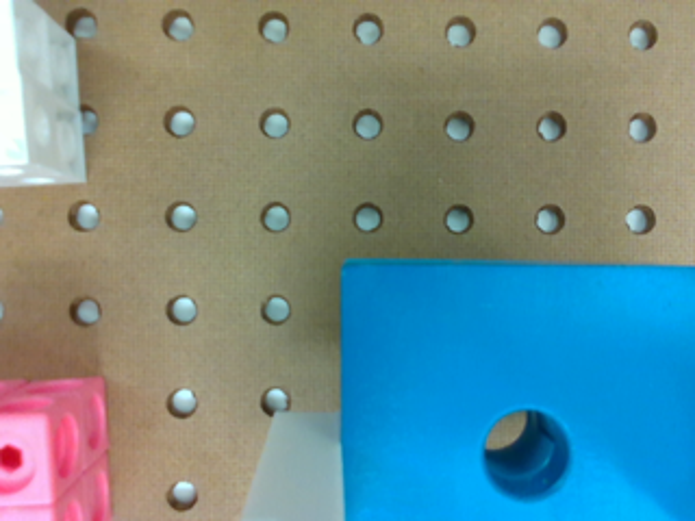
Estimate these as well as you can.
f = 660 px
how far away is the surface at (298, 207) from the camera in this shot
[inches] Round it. roughly 7 in
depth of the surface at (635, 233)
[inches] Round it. roughly 7 in
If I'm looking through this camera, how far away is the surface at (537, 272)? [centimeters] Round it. roughly 11 cm
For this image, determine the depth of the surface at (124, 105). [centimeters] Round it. roughly 17 cm
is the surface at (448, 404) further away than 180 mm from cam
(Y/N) N
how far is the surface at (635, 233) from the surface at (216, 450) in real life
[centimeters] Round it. roughly 13 cm
